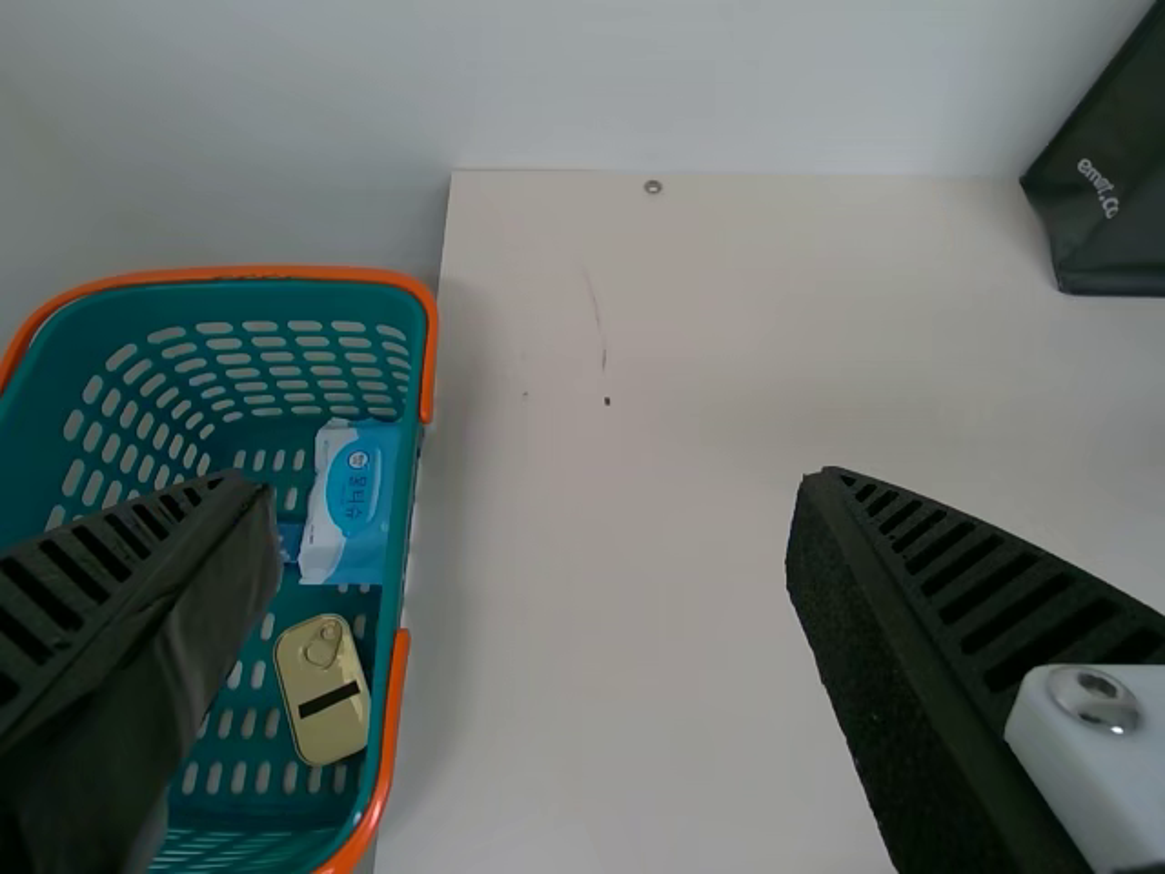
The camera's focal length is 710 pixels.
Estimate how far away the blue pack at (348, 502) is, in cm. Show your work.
Actual span: about 13.2 cm
Edges: (339, 584), (358, 423)
Span in pixels = sqrt((358 - 339)^2 + (584 - 423)^2) = 162 px
Distance from the camera = focal length * actual span / span in pixels = 710 * 13.2 / 162 = 57.9 cm
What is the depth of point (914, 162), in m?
0.592
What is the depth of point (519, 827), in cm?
38.4
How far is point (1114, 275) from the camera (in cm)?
53.9
